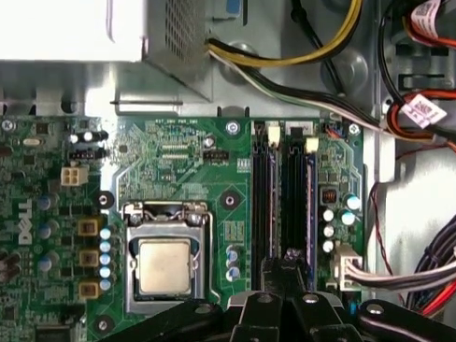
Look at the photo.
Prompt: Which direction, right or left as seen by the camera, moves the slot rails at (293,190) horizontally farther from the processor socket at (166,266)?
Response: Right

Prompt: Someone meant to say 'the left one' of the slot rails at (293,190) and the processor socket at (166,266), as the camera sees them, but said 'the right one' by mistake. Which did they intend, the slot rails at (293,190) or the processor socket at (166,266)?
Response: The processor socket

